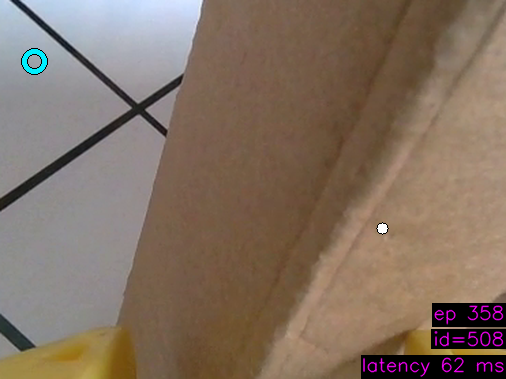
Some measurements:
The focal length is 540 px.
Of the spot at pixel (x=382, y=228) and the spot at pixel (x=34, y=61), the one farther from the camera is the spot at pixel (x=34, y=61).
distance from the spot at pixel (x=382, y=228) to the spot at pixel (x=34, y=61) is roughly 20.0 cm
